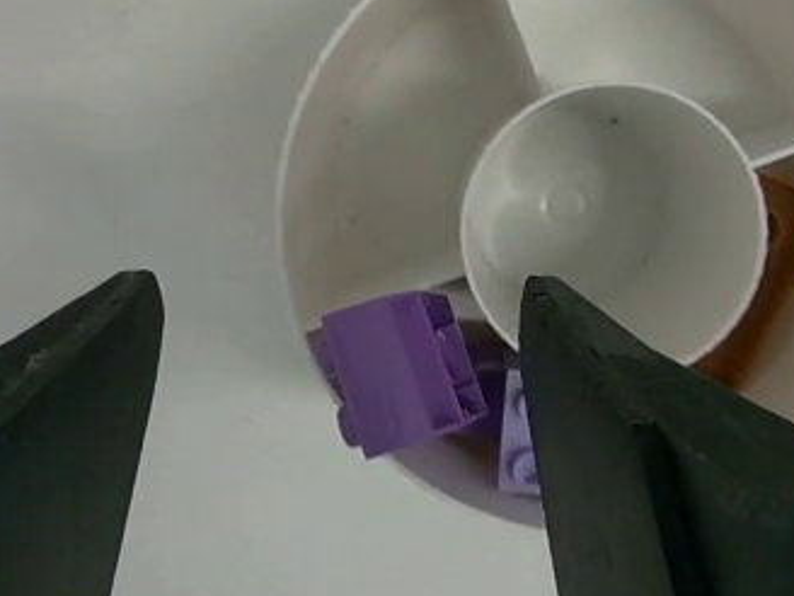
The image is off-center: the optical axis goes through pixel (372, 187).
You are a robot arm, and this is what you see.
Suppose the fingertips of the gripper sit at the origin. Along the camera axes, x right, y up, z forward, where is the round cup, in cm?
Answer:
(8.0, 1.5, 13.1)
